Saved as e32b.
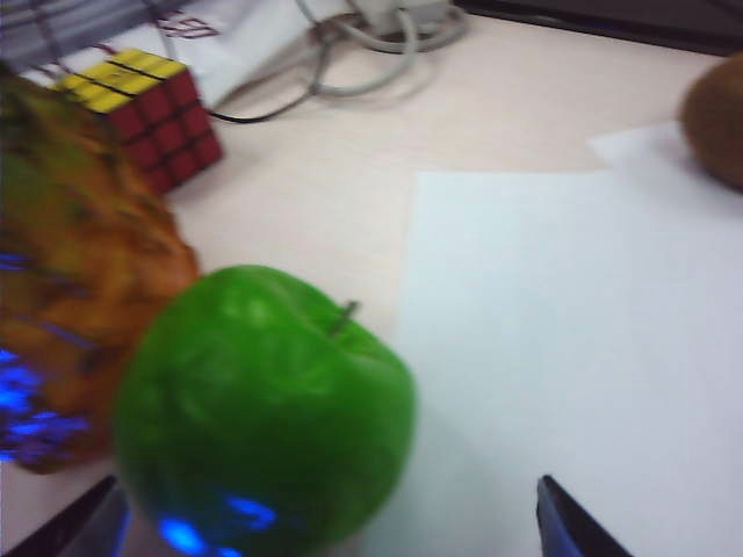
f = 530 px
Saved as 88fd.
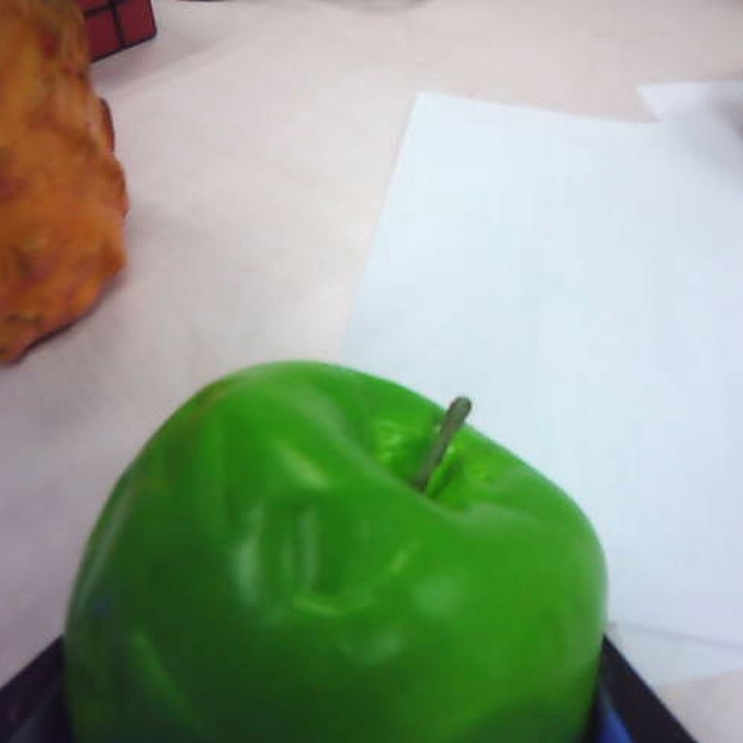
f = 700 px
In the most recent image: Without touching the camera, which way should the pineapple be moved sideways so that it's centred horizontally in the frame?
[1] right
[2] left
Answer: 1
